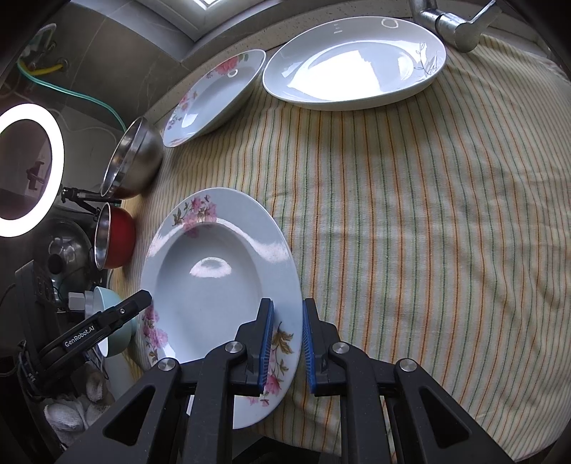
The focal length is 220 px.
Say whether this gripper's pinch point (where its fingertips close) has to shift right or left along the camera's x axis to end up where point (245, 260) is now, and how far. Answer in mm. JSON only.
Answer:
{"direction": "left", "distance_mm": 30}

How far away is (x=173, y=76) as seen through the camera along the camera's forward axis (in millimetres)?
342

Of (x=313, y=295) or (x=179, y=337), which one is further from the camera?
(x=179, y=337)

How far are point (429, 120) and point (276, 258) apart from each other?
0.498 feet

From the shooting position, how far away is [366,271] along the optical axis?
5.09 inches

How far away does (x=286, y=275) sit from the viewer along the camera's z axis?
4.94 inches

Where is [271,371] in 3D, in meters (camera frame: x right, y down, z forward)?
(-0.009, 0.073, 0.116)

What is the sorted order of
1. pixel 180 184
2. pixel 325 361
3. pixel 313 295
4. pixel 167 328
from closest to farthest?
pixel 325 361, pixel 313 295, pixel 167 328, pixel 180 184

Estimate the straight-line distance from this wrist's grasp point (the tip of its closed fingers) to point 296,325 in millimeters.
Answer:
15

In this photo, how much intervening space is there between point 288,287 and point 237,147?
0.154m

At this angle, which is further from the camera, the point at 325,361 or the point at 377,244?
the point at 377,244

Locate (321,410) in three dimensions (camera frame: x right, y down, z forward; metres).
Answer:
(0.024, 0.115, 0.123)

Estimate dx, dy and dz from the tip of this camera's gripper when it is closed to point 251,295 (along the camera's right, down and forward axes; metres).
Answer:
(-0.027, -0.002, 0.026)

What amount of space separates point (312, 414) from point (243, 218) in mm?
149

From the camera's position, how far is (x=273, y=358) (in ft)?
0.387

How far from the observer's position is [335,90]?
160 millimetres

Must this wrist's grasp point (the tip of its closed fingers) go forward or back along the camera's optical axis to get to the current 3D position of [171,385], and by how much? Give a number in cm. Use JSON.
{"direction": "back", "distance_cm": 7.3}

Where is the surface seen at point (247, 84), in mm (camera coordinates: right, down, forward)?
(-39, -162, 172)

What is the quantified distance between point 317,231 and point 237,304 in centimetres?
8.1

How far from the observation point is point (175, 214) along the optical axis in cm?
19.6

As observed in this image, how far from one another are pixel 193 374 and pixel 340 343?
0.058 meters

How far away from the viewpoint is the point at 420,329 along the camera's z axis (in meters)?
0.106

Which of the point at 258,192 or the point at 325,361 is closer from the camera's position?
the point at 325,361

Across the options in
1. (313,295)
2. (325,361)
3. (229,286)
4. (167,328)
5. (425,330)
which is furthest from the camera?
(167,328)

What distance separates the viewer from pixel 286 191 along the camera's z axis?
0.166 m

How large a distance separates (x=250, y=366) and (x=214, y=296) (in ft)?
0.374

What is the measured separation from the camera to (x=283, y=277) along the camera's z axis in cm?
12.6
